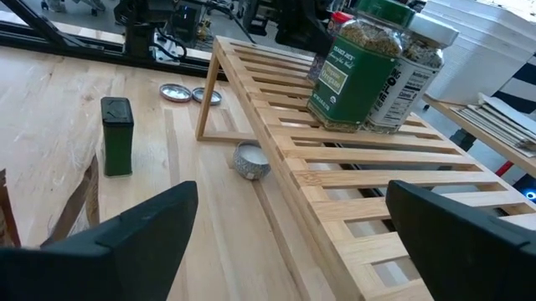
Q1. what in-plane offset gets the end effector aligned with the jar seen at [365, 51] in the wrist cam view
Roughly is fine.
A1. right by 6 cm and up by 5 cm

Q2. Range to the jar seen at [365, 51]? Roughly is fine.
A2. 20 cm

